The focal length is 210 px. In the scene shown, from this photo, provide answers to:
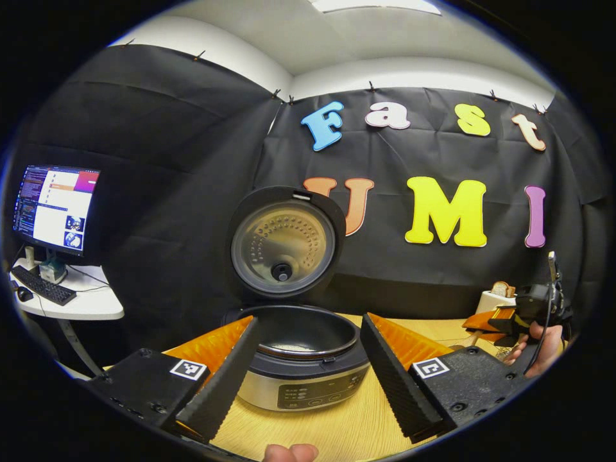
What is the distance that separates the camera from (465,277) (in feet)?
1.83

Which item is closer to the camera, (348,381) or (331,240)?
(348,381)

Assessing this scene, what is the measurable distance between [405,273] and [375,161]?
53.4 cm

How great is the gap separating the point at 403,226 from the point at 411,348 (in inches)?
26.75

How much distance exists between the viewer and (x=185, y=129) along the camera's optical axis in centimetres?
67.2

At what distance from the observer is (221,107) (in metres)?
0.78

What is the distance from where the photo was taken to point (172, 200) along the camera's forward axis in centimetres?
71.1

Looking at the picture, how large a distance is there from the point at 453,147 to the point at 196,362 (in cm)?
97.6

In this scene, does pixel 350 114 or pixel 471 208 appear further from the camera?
pixel 350 114

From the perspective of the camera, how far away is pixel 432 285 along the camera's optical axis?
2.000 ft

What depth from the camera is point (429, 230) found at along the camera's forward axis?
63.9cm

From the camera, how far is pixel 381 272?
68.8cm

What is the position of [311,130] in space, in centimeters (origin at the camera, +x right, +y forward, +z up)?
(1.5, 97.6, 61.6)

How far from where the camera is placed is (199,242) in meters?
0.80

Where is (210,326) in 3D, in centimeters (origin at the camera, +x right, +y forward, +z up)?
(-47.2, 79.0, -51.7)

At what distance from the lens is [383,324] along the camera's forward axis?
121mm

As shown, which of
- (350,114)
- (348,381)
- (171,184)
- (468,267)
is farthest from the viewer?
(350,114)

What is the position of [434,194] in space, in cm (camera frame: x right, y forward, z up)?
(47.3, 64.4, 15.9)

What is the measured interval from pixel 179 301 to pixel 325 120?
123.5 centimetres

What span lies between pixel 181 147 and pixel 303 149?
0.61 metres

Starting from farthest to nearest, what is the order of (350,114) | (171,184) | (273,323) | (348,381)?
(350,114)
(171,184)
(273,323)
(348,381)

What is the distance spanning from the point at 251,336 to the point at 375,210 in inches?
28.38

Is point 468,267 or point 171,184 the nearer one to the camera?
point 468,267
